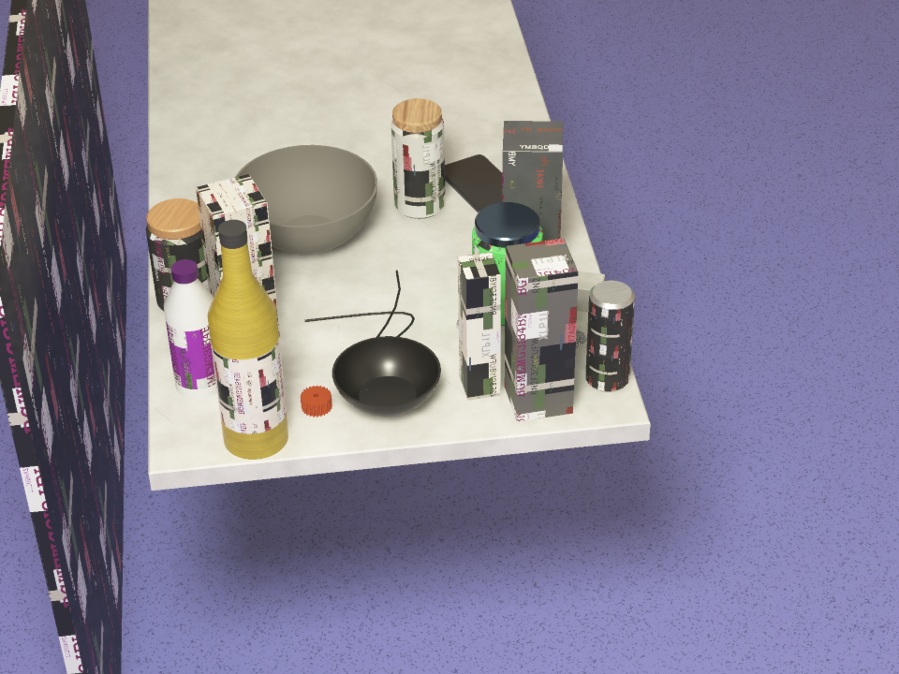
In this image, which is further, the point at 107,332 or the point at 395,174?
the point at 107,332

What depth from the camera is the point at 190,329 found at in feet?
6.765

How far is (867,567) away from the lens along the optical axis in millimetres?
2780

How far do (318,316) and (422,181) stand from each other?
9.93 inches

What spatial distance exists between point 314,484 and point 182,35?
0.760 meters

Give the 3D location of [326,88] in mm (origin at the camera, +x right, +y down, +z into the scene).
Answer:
(-186, -375, 2677)

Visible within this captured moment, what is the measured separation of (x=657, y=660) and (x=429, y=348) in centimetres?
76.9

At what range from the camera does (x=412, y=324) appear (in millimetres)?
2232

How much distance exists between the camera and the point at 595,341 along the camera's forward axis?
2.083m

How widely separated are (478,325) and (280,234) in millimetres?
357

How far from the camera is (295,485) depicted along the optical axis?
2943 mm

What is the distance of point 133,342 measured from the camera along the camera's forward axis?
3.240 meters

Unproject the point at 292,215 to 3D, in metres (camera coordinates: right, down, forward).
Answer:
(-0.213, -0.165, 2.412)

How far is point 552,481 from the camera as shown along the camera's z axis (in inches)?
115.76

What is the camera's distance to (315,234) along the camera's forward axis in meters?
2.274

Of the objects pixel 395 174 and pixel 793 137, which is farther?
pixel 793 137

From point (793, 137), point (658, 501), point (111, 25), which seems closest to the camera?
point (658, 501)
